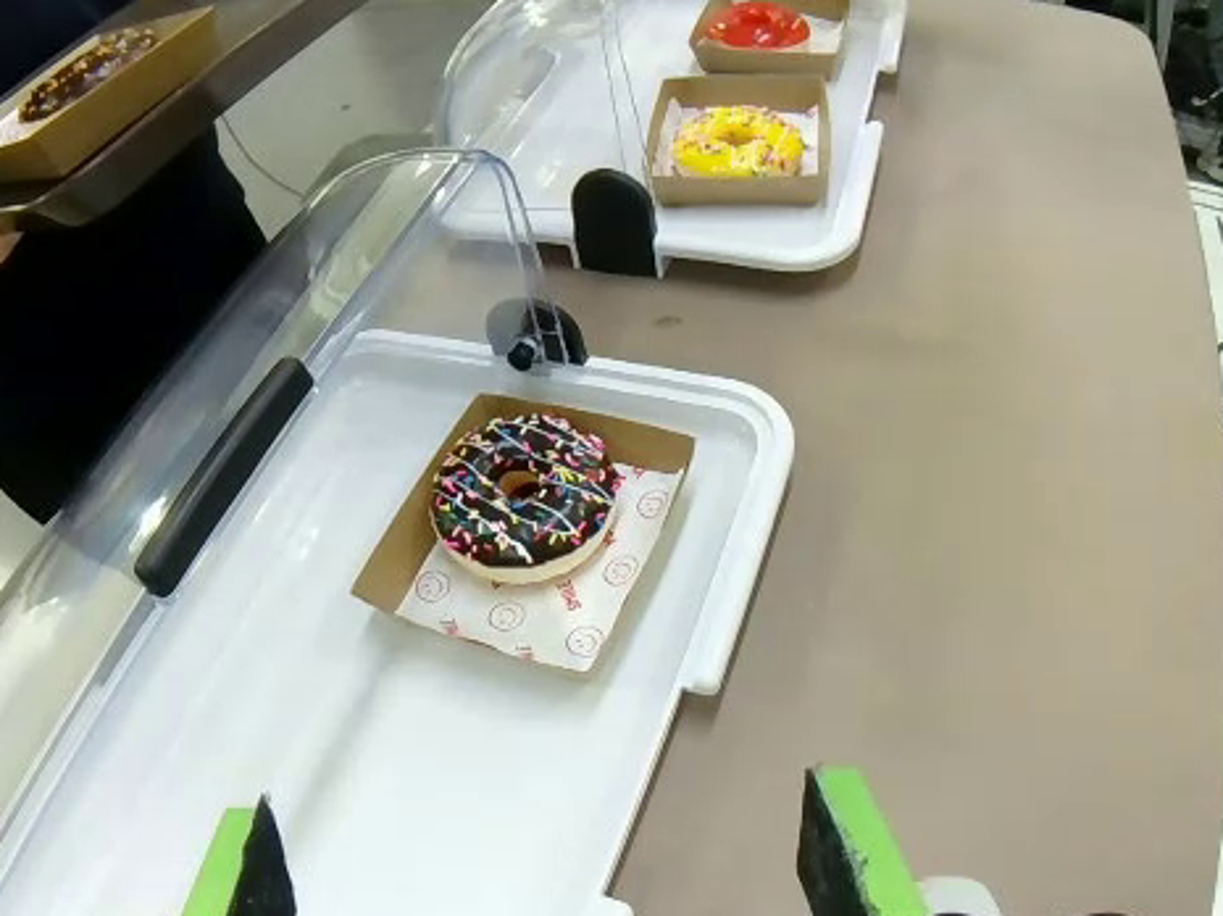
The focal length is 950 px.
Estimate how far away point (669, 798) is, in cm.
40.4
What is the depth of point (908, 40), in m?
0.747
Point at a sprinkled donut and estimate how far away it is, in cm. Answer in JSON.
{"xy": [524, 490], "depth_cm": 46.9}
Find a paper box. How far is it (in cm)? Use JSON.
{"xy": [798, 93], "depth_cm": 67.2}
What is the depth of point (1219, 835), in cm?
33.0
